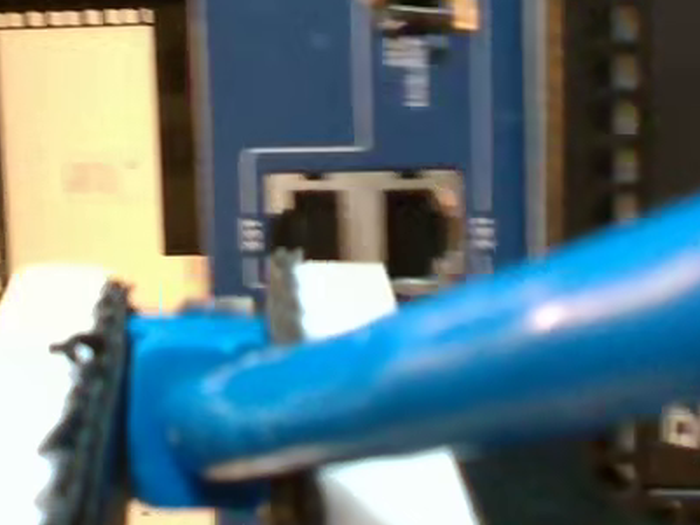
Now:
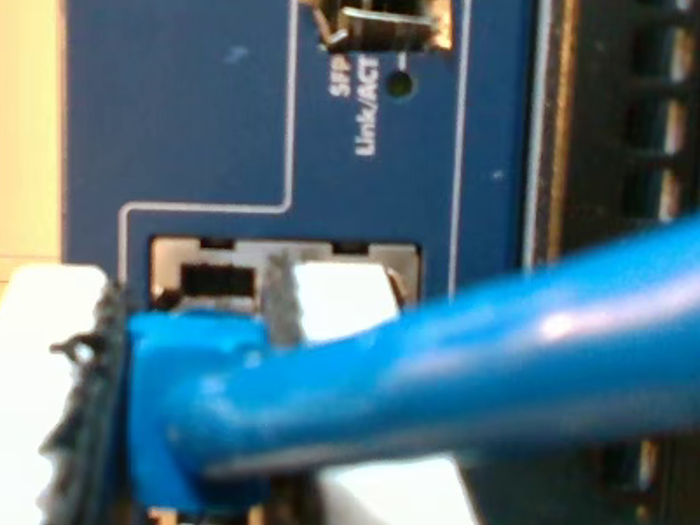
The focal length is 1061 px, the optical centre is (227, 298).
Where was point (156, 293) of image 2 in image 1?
[276, 213]
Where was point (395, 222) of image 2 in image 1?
[442, 153]
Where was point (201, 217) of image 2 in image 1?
[301, 156]
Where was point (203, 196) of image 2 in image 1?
[301, 141]
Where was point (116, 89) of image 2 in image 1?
[237, 68]
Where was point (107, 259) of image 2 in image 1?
[233, 190]
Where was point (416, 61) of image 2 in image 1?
[449, 40]
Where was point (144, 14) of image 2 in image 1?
[257, 15]
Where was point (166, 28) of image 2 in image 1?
[273, 24]
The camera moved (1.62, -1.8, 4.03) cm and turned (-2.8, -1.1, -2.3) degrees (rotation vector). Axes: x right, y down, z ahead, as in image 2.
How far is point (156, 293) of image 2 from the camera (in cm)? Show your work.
In image 1: (276, 213)
Lens distortion: small
With the camera's turn undone = (276, 213) rotated by (2.8, 1.1, 2.3) degrees = (301, 163)
Parallax in x = 301 - 156 = 145 px
Pixels from centre = 301 - 227 = 74 px
Depth = (focal length * move right - pixels from centre * move ahead) / parallax = (1061 * 1.62 - 74 * 4.03) / 145 = (1718.82 - 298.22) / 145 = 1420.6 / 145 = 9.8 cm
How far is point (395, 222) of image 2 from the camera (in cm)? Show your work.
In image 1: (442, 153)
Lens distortion: small
With the camera's turn undone = (442, 153) rotated by (2.8, 1.1, 2.3) degrees = (472, 108)
Parallax in y = 108 - 222 = -114 px
Pixels from centre = 108 - 298 = -190 px
Depth = (focal length * move down - pixels from centre * move ahead) / parallax = (1061 * (-1.8) - (-190) * 4.03) / (-114) = (-1909.8 - (-765.7)) / (-114) = -1144.1 / (-114) = 10.0 cm
